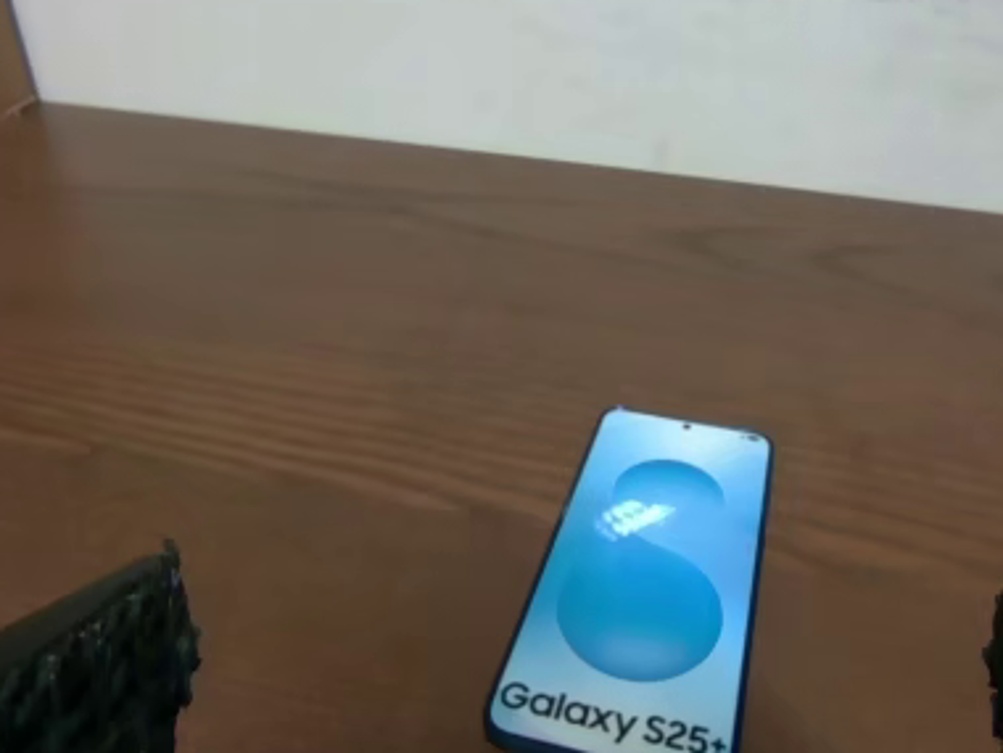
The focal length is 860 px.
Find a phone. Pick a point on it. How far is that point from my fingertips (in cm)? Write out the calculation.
Where the fingertips would meet: at (595, 614), depth ≈ 9.5 cm
Phone: at (616, 690), depth ≈ 26.1 cm
Ahead = object depth - fingertip depth = 26.1 - 9.5 = 16.6 cm
Right of the fingertips ≈ 0.5 cm
Down from the fingertips ≈ 8.2 cm
Total distance = sqrt(ahead^2 + right^2 + down^2) = sqrt(16.6^2 + 0.5^2 + 8.2^2) = 18.5 cm
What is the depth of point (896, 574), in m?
0.32
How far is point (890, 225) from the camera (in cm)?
56.5
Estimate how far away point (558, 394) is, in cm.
39.4
